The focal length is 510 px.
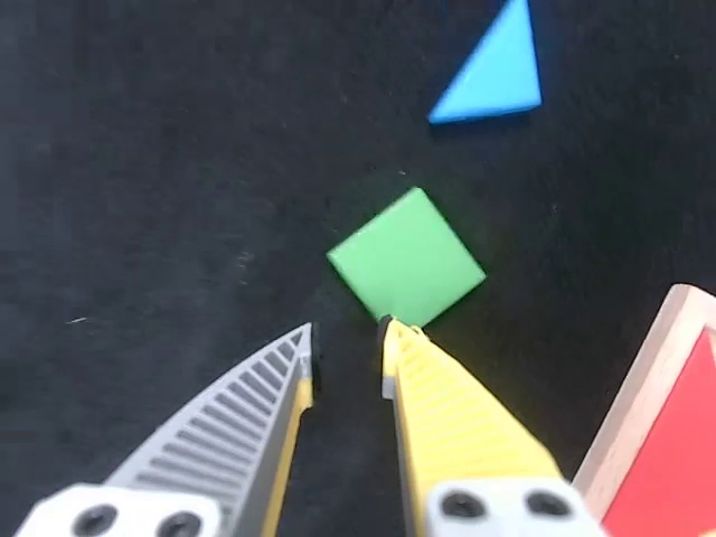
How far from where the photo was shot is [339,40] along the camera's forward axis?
157mm

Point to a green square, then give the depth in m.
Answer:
[408,256], 0.153 m

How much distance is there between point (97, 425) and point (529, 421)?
138mm

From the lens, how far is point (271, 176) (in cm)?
15.7

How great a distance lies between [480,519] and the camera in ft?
0.232

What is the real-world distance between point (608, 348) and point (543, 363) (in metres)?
0.023

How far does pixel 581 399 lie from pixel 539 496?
0.110 metres

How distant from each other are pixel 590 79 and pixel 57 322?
0.183 meters

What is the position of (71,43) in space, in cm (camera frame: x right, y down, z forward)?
(-8.1, -6.4, 15.0)

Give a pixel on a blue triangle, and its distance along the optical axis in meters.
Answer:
(493,72), 0.155 meters

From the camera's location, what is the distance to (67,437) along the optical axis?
15.6cm

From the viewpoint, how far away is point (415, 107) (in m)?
0.160

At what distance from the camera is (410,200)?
152mm

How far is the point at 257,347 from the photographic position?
15.9 centimetres

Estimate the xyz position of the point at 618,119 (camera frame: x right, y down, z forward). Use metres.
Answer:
(0.089, -0.047, 0.168)

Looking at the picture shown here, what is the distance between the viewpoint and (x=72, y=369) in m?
0.155
